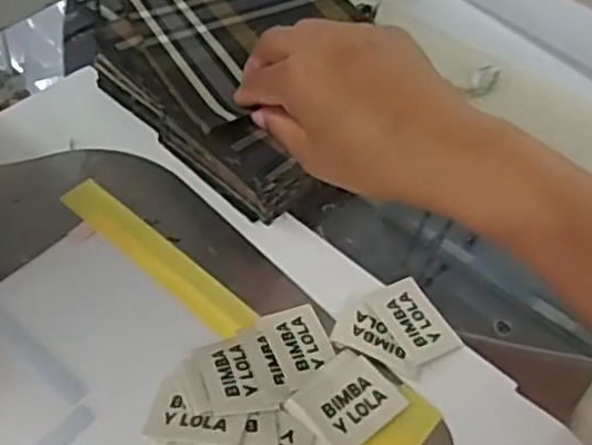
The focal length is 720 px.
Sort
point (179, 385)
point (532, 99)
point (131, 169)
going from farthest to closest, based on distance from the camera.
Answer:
1. point (532, 99)
2. point (131, 169)
3. point (179, 385)

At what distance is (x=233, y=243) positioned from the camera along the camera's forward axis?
42.2 cm

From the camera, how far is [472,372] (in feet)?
1.26

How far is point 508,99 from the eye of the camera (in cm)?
58.8

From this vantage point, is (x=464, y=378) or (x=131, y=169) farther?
(x=131, y=169)

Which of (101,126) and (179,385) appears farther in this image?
(101,126)

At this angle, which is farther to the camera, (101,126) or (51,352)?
(101,126)

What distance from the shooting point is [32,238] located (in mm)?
406

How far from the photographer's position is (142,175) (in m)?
0.45

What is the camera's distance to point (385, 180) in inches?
13.52

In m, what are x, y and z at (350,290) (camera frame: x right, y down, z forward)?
(0.030, 0.038, 0.405)

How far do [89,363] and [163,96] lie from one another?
16.5 centimetres

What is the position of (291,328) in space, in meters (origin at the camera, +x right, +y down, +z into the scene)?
(-0.003, 0.056, 0.380)

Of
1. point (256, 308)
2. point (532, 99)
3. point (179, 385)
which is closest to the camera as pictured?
point (179, 385)

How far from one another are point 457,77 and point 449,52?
0.83 inches

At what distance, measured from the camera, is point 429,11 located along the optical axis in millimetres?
593

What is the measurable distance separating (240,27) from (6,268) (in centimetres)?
21.7

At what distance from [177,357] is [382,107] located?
0.532 feet

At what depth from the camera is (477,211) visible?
0.33 m

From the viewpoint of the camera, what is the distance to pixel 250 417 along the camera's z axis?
343 mm

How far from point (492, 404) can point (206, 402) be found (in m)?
0.15

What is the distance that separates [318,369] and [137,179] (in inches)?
6.72

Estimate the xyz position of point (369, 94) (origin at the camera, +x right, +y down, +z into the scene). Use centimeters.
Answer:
(3.3, -5.9, 33.4)
